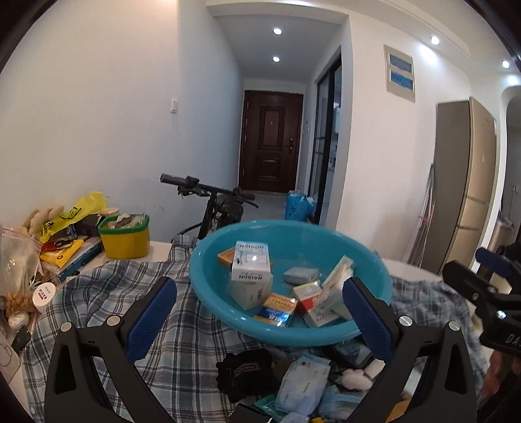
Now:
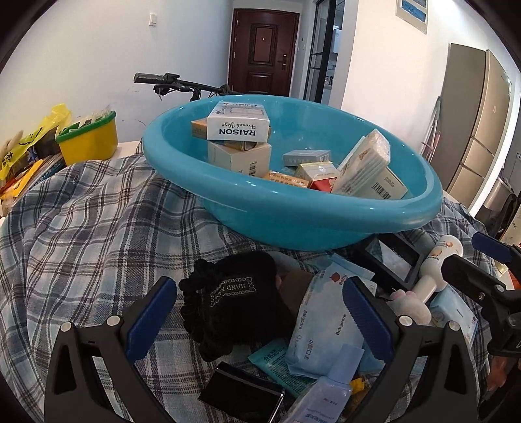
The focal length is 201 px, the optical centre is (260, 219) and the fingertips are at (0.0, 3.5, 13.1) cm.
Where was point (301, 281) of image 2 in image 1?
[286, 364]
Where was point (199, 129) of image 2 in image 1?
[223, 262]
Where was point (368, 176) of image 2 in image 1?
[334, 300]
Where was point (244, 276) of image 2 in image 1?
[254, 362]
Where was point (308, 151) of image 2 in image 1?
[302, 270]
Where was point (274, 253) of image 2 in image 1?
[272, 349]
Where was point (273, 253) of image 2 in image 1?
[271, 349]
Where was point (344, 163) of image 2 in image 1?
[325, 282]
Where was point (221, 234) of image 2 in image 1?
[239, 335]
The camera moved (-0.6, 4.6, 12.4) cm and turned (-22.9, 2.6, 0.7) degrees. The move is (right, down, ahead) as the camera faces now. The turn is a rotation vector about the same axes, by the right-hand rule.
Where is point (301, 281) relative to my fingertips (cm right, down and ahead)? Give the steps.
Same point in image 1: (286, 364)
Lens distortion: too large to triangulate
Depth by eye ≈ 14.0 cm
Right of the camera ≈ 3.0 cm
Down from the camera ≈ 4.5 cm
From the fingertips = (right, down, depth) - fingertips = (3.0, 4.5, 14.0) - (0.0, 3.5, 13.1) = (3.0, 1.0, 0.9) cm
If I closed now, would that point be between the fingertips? maybe
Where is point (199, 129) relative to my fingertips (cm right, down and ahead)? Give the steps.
Same point in image 1: (223, 262)
Lens distortion: too large to triangulate
Depth by eye ≈ 21.7 cm
Right of the camera ≈ -7.3 cm
Down from the camera ≈ -11.0 cm
From the fingertips = (right, down, depth) - fingertips = (-7.3, -11.0, 21.7) - (0.0, 3.5, 13.1) = (-7.3, -14.5, 8.6) cm
If I closed now, would that point be between the fingertips? no
